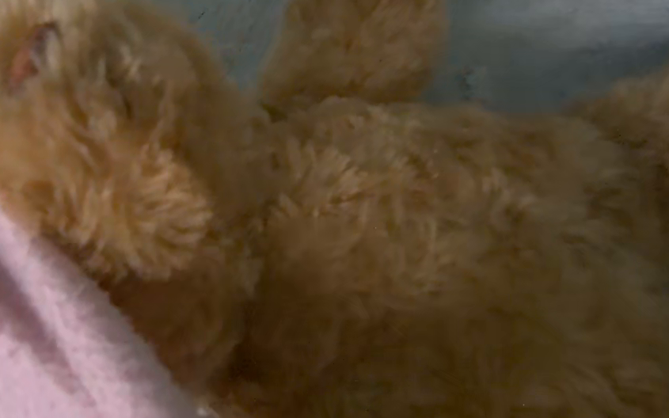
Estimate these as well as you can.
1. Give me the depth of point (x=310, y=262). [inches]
4.8in
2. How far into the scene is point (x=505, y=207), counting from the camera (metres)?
0.132m
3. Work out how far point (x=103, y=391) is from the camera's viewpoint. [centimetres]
7.7cm
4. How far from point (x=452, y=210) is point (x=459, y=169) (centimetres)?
0.9cm
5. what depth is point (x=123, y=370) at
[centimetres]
7.7cm
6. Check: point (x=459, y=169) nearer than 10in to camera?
yep
